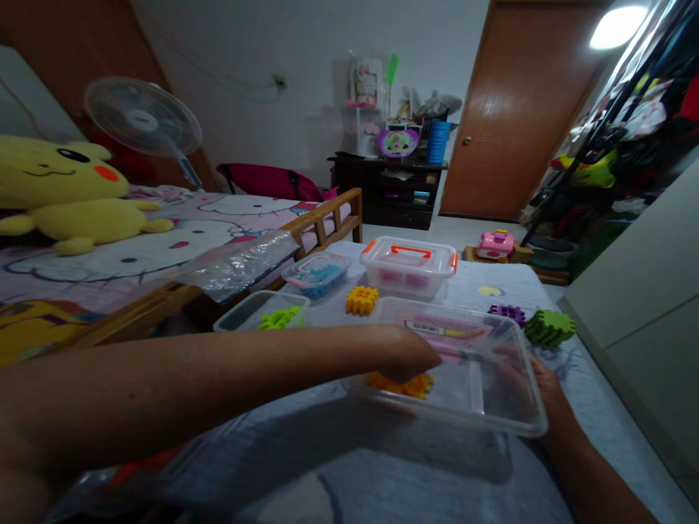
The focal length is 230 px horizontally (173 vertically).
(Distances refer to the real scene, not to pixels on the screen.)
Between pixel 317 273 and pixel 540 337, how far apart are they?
448mm

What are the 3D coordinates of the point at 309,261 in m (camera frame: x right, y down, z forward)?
(-0.082, -0.003, 0.520)

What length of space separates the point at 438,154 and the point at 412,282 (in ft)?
5.70

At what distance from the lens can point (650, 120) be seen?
789mm

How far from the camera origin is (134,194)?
136.9 cm

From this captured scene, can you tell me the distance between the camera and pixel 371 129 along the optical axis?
5.751 feet

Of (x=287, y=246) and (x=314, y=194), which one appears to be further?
(x=314, y=194)

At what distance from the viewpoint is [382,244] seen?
20.47 inches

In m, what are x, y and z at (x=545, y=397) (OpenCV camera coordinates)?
(0.230, 0.215, 0.230)

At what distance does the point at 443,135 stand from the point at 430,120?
0.25 metres

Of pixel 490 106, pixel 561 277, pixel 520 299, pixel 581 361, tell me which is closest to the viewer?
pixel 581 361

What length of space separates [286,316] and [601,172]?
1951 mm

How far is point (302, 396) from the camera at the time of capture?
33.1 centimetres

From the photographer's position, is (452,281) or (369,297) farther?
(452,281)

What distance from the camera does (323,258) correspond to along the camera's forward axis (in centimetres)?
53.7

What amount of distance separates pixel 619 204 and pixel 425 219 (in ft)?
4.17

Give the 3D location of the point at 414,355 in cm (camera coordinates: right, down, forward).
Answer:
(6.3, 12.1, 21.5)

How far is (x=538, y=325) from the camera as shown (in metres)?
0.34

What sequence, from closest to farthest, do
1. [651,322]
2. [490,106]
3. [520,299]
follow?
[520,299] < [651,322] < [490,106]

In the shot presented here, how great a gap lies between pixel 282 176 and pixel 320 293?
1.08 metres

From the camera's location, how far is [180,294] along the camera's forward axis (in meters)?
0.43

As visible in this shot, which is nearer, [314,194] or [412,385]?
[412,385]

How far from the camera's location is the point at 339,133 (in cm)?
192.6
